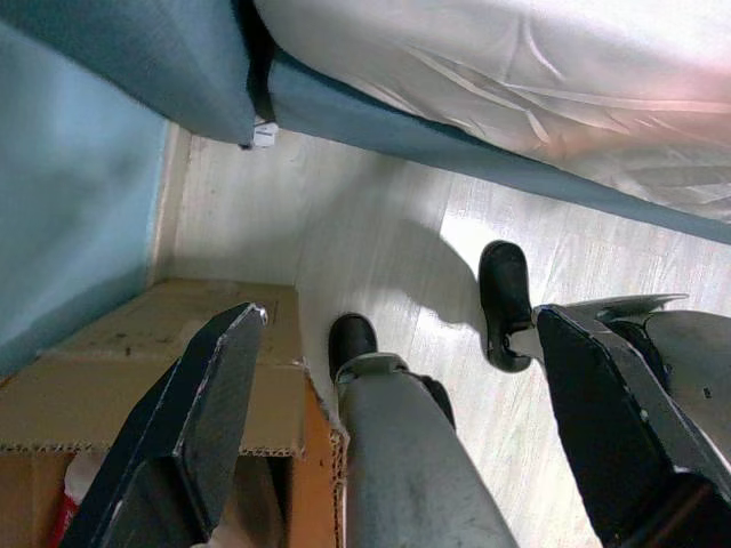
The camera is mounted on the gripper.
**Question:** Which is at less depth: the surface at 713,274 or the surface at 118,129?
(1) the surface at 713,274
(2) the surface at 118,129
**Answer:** 2

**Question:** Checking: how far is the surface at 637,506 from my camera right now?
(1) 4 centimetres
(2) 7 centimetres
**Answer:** 2

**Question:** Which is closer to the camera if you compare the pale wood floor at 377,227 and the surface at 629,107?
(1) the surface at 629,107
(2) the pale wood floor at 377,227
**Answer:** 1

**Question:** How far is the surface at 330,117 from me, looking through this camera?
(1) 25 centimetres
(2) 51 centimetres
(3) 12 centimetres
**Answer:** 2

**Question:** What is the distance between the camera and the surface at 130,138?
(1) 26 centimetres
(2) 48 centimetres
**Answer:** 2

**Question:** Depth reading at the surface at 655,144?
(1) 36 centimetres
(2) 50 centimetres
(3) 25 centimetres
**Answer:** 1

